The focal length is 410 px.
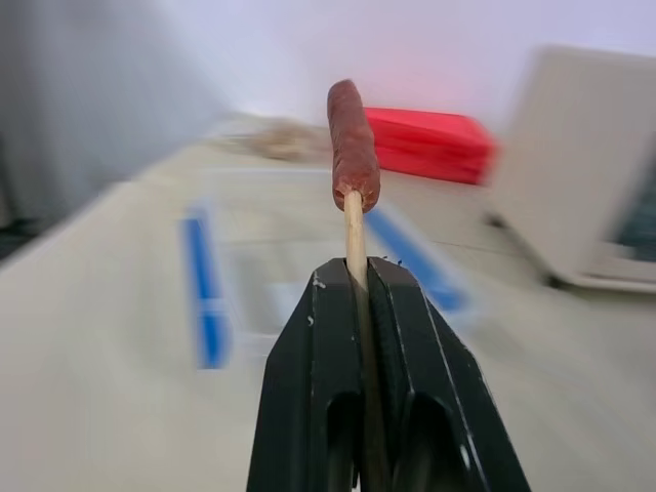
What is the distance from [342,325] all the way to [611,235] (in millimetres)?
317

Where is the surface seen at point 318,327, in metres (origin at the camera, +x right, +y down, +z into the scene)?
(0.000, 0.012, 0.066)

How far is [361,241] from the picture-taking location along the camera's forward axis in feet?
0.333

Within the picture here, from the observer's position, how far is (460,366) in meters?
0.062

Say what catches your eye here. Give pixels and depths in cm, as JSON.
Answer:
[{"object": "glossy red-brown sausage", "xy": [353, 145], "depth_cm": 13.2}, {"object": "thin pale wooden skewer", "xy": [353, 231], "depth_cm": 10.6}]

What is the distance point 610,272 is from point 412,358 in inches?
12.71

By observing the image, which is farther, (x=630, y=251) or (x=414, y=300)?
(x=630, y=251)

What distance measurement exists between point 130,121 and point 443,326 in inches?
35.48

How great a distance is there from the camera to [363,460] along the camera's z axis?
6.5cm

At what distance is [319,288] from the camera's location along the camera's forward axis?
7.5 centimetres

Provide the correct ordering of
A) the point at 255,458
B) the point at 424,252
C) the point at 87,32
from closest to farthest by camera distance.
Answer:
the point at 255,458 < the point at 424,252 < the point at 87,32

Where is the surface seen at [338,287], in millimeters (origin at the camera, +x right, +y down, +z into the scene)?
(3, 7, 75)

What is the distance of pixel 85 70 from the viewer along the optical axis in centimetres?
80.9

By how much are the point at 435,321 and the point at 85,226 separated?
352 millimetres

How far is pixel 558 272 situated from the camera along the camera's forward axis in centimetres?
33.3

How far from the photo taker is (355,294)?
7.5 cm

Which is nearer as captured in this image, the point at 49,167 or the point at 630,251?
the point at 630,251

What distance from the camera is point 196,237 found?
292mm
